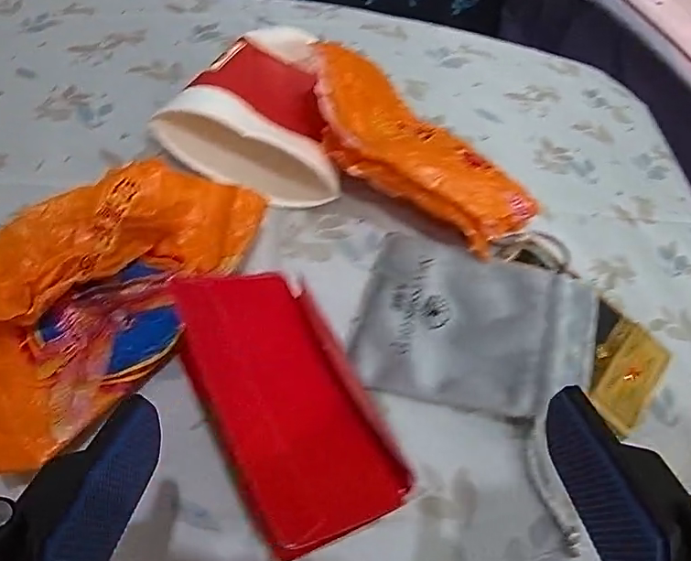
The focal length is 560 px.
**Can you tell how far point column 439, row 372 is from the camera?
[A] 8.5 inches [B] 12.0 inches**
A

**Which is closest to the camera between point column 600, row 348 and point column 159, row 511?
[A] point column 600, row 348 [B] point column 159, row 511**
B

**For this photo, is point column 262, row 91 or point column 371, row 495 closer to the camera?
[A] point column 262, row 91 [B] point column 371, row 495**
B

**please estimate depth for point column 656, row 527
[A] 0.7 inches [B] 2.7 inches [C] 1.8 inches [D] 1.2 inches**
B

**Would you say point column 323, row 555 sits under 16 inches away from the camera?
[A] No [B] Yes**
B

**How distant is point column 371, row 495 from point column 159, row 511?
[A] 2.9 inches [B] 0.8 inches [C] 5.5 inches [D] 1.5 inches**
A

